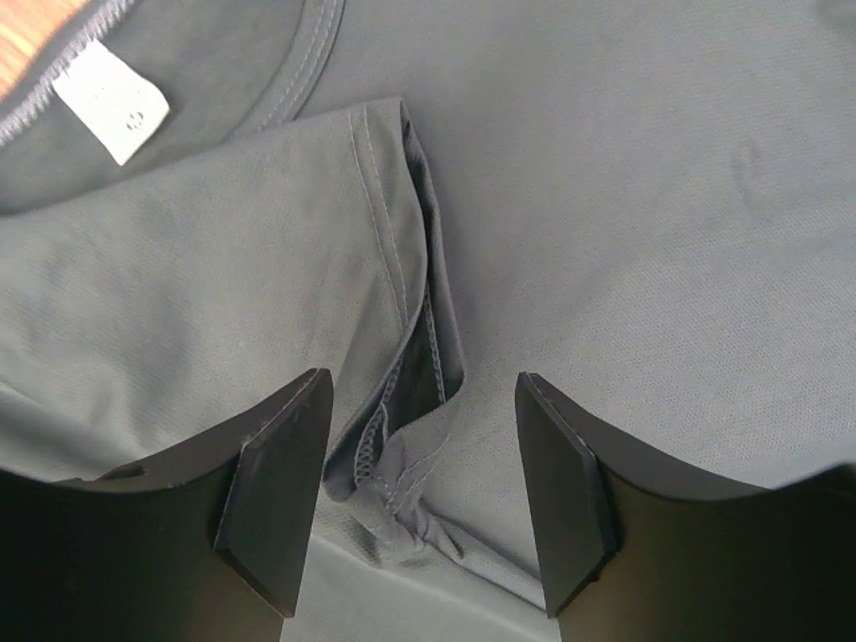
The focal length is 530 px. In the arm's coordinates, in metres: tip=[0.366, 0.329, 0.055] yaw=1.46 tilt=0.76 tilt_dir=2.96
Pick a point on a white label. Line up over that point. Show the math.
White label: at (117, 103)
Where the gripper would land: (416, 365)
Gap right in the picture ≈ -0.094 m
Gap up in the picture ≈ 0.083 m
Picture right, in the arm's axes = (cos(yaw), sin(yaw)) = (cos(1.46), sin(1.46)) = (0.111, 0.994)
Picture up, in the arm's axes = (-sin(yaw), cos(yaw)) = (-0.994, 0.111)
Move = gap right × picture right + gap up × picture up = -0.094 × (0.111, 0.994) + 0.083 × (-0.994, 0.111) = (-0.093, -0.084) m
Goal = tip + move = (0.366, 0.329) + (-0.093, -0.084) = (0.273, 0.245) m
Distance to move = √((-0.093)² + (-0.084)²) = 0.125 m
Lined up before the move (within 0.02 m)? 0.125 ≥ 0.02, so no
